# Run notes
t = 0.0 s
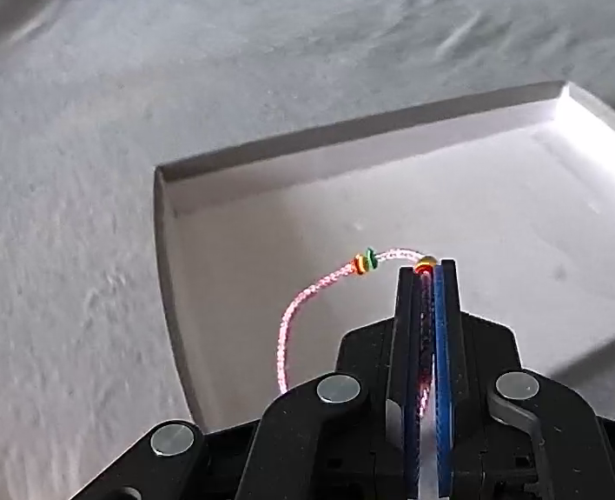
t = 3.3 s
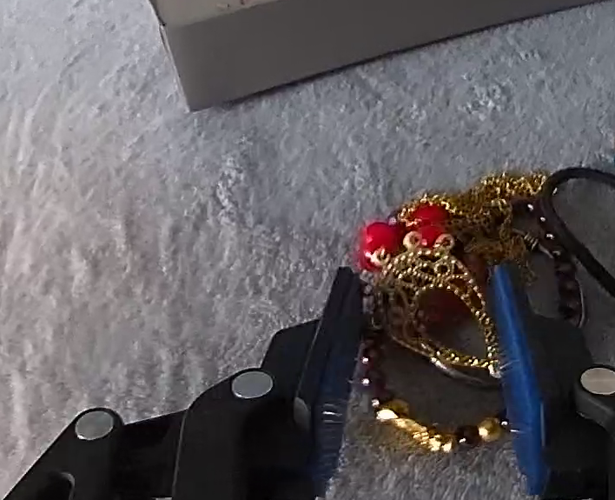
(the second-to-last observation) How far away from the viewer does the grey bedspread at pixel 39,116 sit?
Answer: 40.0 centimetres
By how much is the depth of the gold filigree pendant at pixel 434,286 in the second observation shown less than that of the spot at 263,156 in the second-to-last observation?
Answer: 18.5 centimetres
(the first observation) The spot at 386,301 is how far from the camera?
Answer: 26.3 centimetres
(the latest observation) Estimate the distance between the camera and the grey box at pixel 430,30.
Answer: 18.2 centimetres
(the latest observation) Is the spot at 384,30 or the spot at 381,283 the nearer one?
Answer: the spot at 381,283
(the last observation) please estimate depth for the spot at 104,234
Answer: 16.0 centimetres
